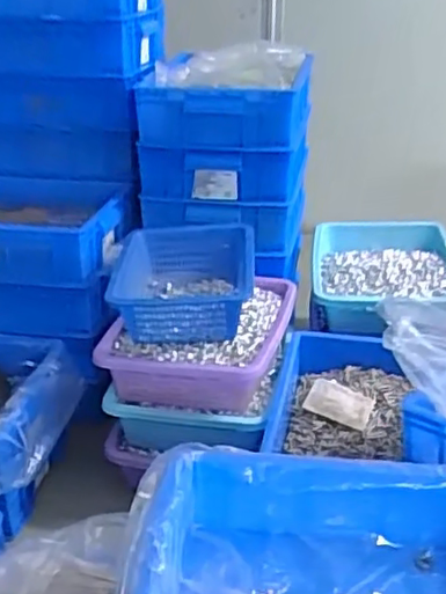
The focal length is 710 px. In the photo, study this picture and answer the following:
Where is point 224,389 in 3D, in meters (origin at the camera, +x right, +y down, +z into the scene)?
(0.002, 0.148, 1.135)

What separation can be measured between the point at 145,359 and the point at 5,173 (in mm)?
723

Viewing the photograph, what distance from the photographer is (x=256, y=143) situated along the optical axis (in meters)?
1.322

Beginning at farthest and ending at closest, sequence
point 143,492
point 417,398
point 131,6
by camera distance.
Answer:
point 131,6
point 417,398
point 143,492

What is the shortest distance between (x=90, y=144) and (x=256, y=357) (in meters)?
0.706

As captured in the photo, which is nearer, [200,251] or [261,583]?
[261,583]

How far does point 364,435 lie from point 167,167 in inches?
25.02

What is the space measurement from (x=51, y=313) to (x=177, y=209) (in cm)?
31.9

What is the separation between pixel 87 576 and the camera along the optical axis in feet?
3.094

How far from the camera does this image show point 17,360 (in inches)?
52.31

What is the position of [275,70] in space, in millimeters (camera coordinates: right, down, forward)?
(100, -435, 1414)

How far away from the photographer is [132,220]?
146.8 cm

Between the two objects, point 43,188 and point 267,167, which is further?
point 43,188

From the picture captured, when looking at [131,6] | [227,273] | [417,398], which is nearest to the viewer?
[417,398]

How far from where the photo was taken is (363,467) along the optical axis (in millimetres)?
815

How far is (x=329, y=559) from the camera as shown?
84.2 centimetres

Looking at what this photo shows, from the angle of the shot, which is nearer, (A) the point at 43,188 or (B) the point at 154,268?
(B) the point at 154,268

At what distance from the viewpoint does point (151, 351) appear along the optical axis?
1153 mm

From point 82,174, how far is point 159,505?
98.5 cm

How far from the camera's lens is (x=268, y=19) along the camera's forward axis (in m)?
2.167

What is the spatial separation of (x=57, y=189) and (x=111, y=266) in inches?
12.50

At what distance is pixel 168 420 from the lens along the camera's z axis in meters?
1.187

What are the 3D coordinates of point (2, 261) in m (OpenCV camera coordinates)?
(-0.420, -0.068, 1.362)
